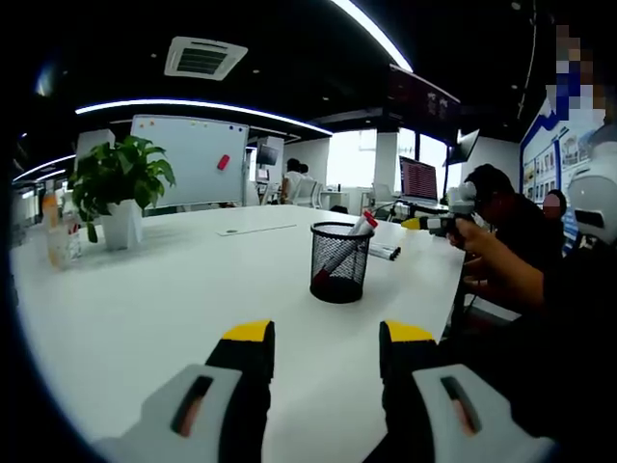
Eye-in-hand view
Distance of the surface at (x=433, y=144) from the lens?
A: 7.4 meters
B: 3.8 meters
B

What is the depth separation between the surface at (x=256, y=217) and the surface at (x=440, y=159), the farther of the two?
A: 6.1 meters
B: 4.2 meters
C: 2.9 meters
C

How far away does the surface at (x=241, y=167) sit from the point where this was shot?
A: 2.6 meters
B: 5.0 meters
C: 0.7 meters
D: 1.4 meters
D

